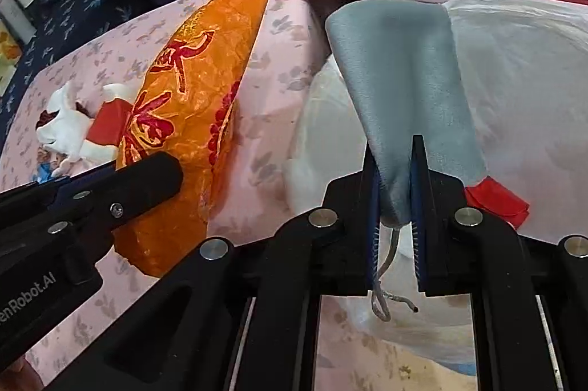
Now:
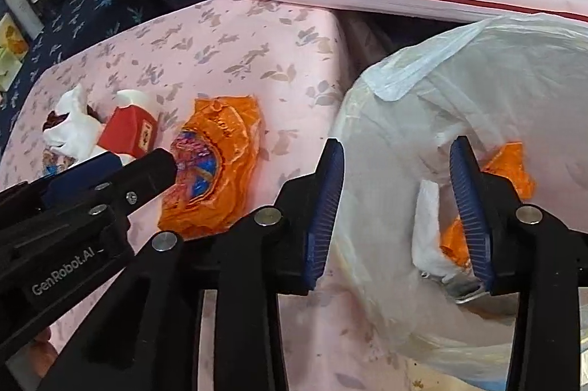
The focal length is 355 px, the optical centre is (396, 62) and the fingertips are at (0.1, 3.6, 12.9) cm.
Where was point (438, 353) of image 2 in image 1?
[405, 332]
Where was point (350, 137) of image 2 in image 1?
[318, 120]
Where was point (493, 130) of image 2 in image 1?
[470, 112]
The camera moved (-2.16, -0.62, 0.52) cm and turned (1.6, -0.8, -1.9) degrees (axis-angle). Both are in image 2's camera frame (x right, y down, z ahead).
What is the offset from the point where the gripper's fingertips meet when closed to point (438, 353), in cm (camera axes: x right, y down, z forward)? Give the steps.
Same point in image 1: (405, 332)
Lens distortion: too large to triangulate
Depth by eye ≈ 13.2 cm
Right of the camera ≈ 2.1 cm
Down from the camera ≈ 14.6 cm
From the fingertips = (right, down, depth) - fingertips = (2.1, 14.6, 13.2) - (0.1, 3.6, 12.9) = (2.0, 11.0, 0.3) cm
Would closing now pinch that exact spot? no
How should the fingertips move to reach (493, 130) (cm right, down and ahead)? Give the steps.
Same point in image 1: (470, 112)
Lens distortion: too large to triangulate
Depth by eye ≈ 35.3 cm
Right of the camera ≈ 10.1 cm
Down from the camera ≈ 7.1 cm
From the fingertips = (right, down, depth) - fingertips = (10.1, 7.1, 35.3) - (0.1, 3.6, 12.9) = (10.0, 3.5, 22.4) cm
Would closing now pinch that exact spot? no
